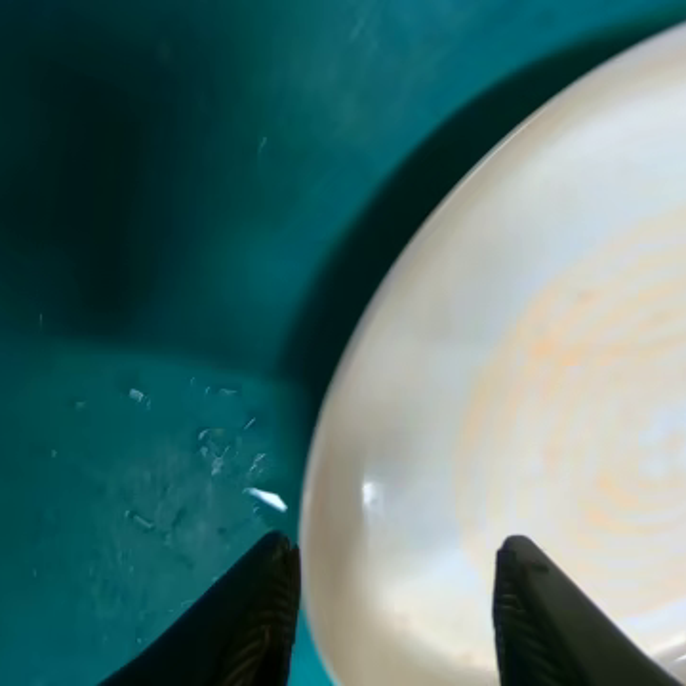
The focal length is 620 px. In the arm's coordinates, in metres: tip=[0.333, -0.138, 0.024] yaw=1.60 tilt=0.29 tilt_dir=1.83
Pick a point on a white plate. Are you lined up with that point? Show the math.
White plate: pixel (671, 372)
Where the gripper would land: (351, 458)
Gap right in the picture: about 0.072 m
Gap up in the picture: about 0.010 m
Picture right, in the arm's axes = (cos(yaw), sin(yaw)) = (cos(1.60), sin(1.60)) = (-0.029, 1.000)
Picture up, in the arm's axes = (-sin(yaw), cos(yaw)) = (-1.000, -0.029)
Move = gap right * picture right + gap up * picture up = 0.072 * (-0.029, 1.000) + 0.010 * (-1.000, -0.029) = (-0.012, 0.072) m
Target = tip + move = (0.333, -0.138) + (-0.012, 0.072) = (0.321, -0.066) m
Distance to move = sqrt((-0.012)^2 + 0.072^2) = 0.073 m
Lined up (within 0.02 m)? 0.073 >= 0.02, so no
